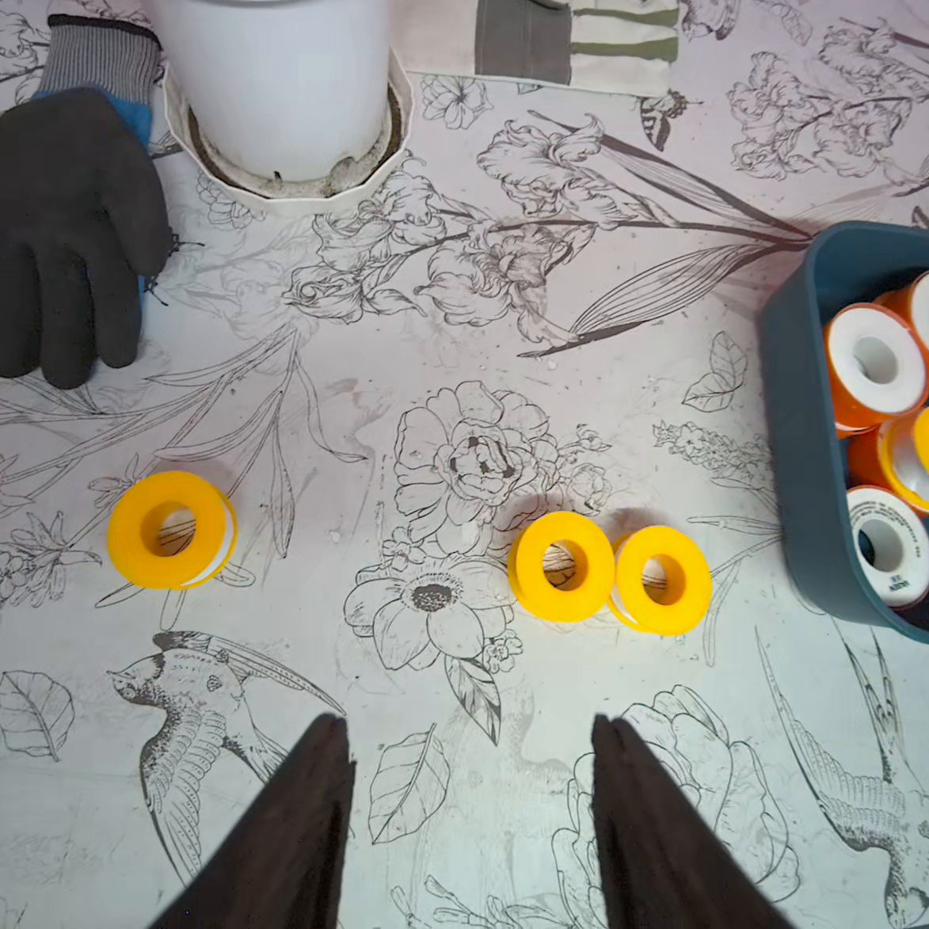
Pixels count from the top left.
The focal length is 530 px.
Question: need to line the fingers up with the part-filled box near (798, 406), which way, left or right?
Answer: right

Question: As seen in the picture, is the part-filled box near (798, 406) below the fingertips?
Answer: No

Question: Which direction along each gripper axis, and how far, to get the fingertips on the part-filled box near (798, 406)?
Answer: Right 202 millimetres, then down 43 millimetres, then forward 245 millimetres

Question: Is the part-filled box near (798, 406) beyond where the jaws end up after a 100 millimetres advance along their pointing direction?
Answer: Yes

